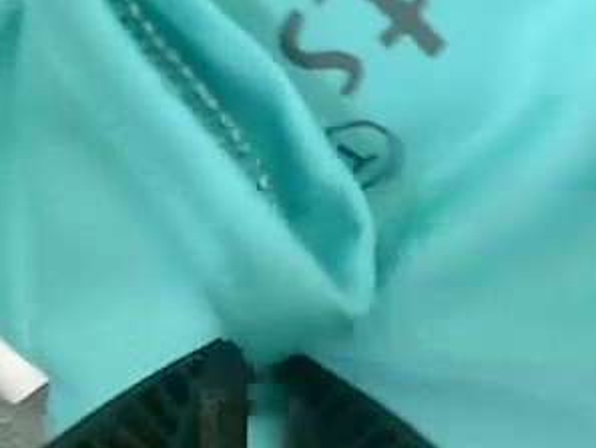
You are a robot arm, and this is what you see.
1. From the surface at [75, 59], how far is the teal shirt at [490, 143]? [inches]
2.5 inches.
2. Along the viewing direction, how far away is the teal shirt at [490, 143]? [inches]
5.6 inches.
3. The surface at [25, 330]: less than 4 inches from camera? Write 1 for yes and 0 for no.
0
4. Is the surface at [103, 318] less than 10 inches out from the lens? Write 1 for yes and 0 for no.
1
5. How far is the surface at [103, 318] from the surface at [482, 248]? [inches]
2.5 inches.
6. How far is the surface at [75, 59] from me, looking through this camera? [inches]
5.2 inches.
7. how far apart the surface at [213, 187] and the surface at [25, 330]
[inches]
1.9 inches.
